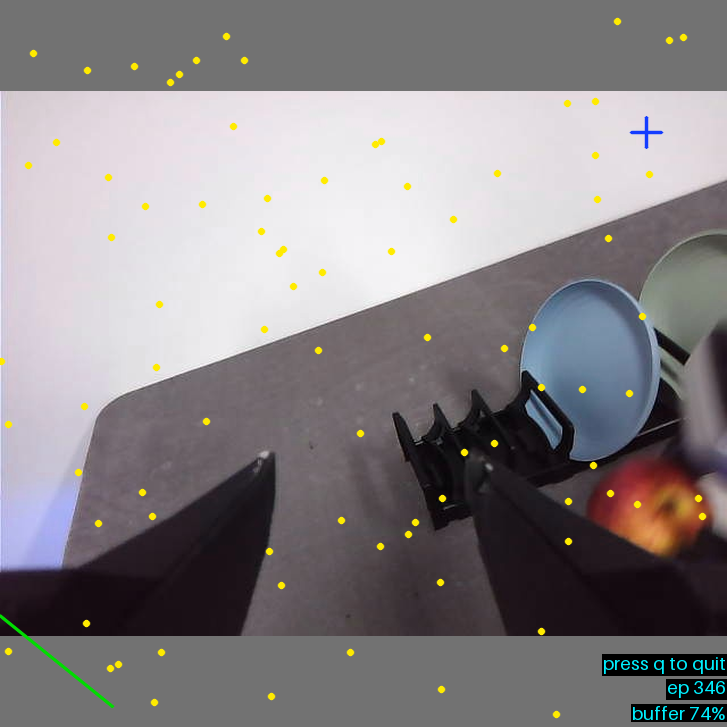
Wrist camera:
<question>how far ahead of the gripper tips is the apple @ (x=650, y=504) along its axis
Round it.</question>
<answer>21 cm</answer>
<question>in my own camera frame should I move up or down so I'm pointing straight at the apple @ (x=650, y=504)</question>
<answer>down</answer>
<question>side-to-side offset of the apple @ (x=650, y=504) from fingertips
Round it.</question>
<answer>21 cm to the right</answer>
